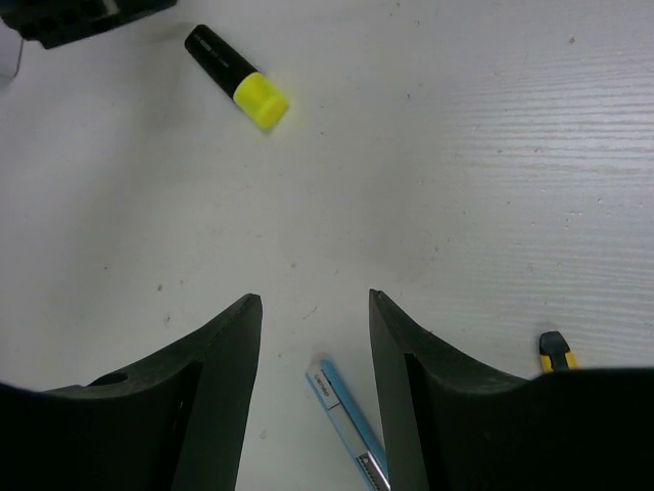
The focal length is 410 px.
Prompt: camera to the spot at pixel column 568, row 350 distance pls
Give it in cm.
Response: Around 19.8 cm.

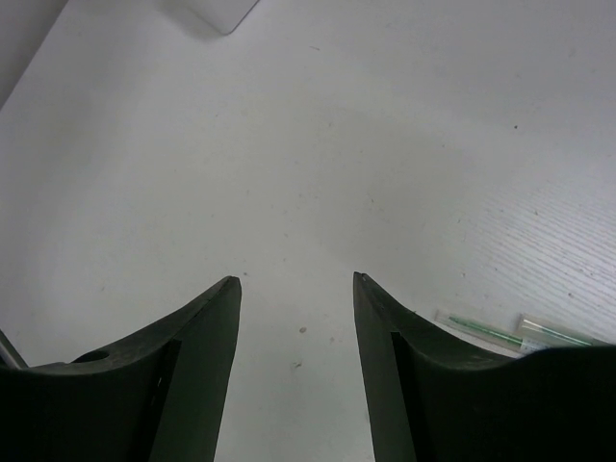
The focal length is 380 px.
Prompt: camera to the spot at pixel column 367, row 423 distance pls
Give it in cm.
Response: Around 26.6 cm.

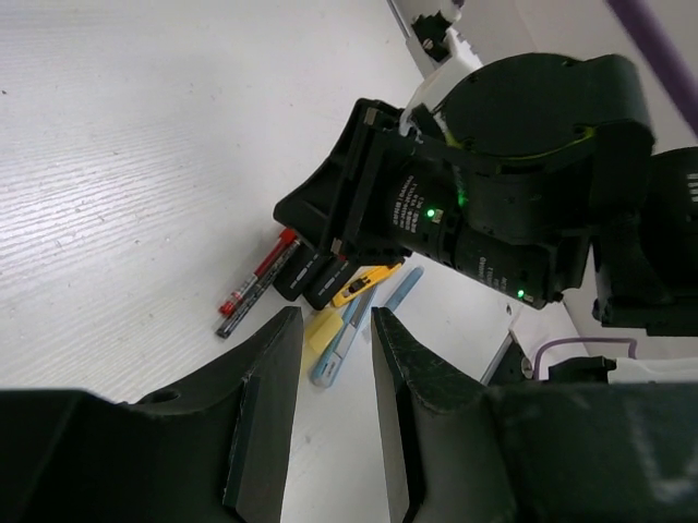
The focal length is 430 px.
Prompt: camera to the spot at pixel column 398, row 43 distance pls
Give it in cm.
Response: Around 59.5 cm.

